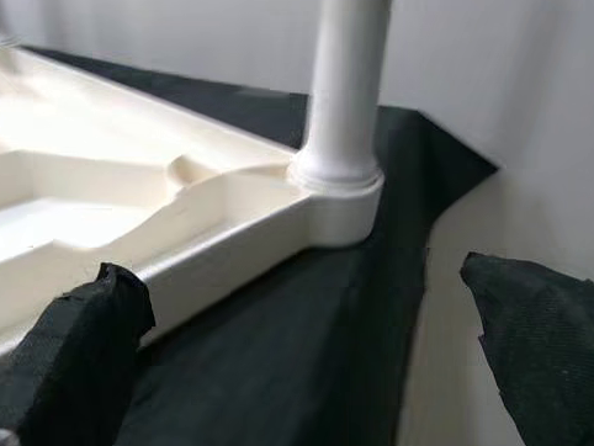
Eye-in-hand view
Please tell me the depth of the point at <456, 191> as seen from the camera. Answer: 0.536 m or so.
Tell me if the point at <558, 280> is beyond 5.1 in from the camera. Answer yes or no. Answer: No
